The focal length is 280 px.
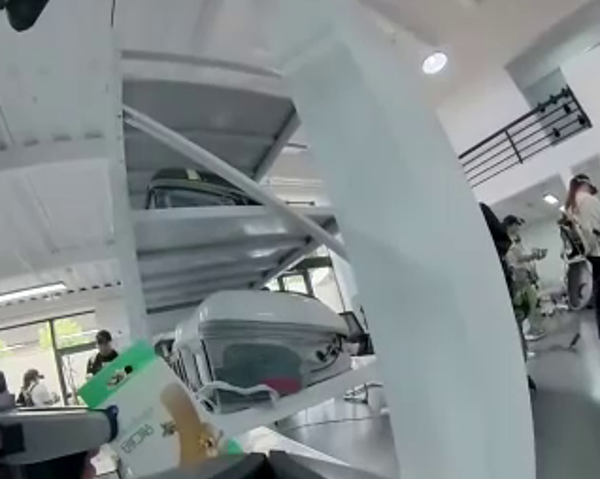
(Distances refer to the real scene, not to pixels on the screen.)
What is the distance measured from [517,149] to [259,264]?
5.262 meters

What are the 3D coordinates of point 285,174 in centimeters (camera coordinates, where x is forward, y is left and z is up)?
(505.1, 23.6, 113.4)

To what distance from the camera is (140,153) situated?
0.924 m

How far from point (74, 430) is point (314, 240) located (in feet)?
2.789

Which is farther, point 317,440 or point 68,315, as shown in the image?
point 68,315

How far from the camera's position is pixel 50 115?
1563 mm

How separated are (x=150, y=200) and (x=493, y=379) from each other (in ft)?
2.938

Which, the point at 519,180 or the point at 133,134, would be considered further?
the point at 519,180

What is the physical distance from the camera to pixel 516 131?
4240 millimetres

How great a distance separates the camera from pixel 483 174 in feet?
16.446

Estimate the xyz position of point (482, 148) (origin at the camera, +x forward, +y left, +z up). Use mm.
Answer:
(4903, -3285, 1789)

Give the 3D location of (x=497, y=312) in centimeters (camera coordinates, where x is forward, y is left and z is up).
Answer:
(50.1, -39.5, -12.4)

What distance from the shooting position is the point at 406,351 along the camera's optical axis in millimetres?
503

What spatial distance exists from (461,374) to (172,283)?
0.957m

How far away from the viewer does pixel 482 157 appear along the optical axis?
4967 mm

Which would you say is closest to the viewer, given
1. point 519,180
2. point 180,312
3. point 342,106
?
point 342,106

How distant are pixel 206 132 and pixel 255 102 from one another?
7.73 inches

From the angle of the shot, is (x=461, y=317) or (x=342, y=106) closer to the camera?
(x=461, y=317)

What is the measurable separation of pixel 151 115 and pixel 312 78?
47.3 cm

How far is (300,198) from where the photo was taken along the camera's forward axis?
5253 mm

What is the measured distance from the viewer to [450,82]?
4456 millimetres

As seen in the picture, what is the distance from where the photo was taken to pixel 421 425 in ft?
1.504

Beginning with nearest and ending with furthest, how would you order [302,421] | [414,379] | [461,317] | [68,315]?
[461,317] → [414,379] → [302,421] → [68,315]
